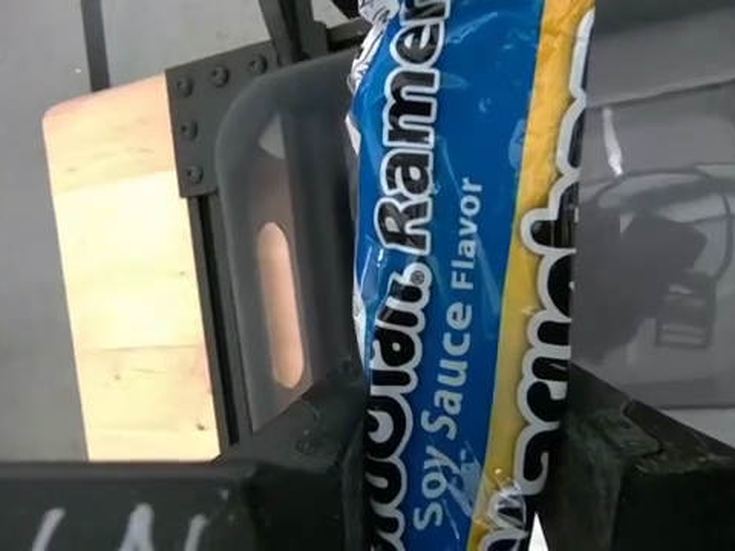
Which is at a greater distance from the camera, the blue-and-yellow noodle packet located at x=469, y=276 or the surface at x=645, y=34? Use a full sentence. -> Comparing the blue-and-yellow noodle packet located at x=469, y=276 with the surface at x=645, y=34, the object at greater depth is the surface at x=645, y=34.
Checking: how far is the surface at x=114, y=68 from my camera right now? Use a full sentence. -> From the viewpoint of this photo, the surface at x=114, y=68 is 143 centimeters away.
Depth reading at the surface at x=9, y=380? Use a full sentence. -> The camera is separated from the surface at x=9, y=380 by 168 centimeters.
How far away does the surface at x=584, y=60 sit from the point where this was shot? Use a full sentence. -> The surface at x=584, y=60 is at a depth of 7 centimeters.
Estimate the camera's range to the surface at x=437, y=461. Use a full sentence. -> The surface at x=437, y=461 is at a depth of 8 centimeters.
